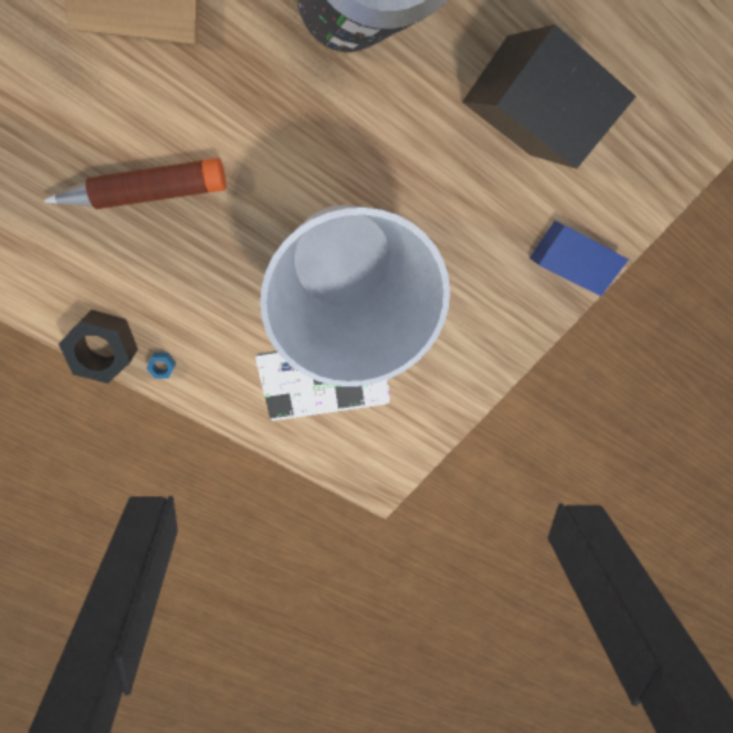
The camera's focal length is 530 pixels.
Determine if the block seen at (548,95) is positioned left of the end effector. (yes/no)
No

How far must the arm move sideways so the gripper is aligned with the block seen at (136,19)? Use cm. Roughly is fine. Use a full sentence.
The arm's lateral step to align the jaws with the block seen at (136,19) is 10 cm left.

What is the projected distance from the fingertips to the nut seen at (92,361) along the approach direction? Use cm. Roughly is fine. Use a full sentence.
The nut seen at (92,361) lies ahead of the gripper tips, along the gripper axis, by 21 cm.

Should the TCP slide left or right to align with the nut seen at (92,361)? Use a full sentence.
With the gripper as reference, the nut seen at (92,361) sits to the left.

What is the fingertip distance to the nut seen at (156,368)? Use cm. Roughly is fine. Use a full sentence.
From the fingertips, the distance to the nut seen at (156,368) comes to 26 cm.

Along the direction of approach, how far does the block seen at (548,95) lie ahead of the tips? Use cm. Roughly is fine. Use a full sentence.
The forward distance from the fingertips along the approach axis to the block seen at (548,95) is 17 cm.

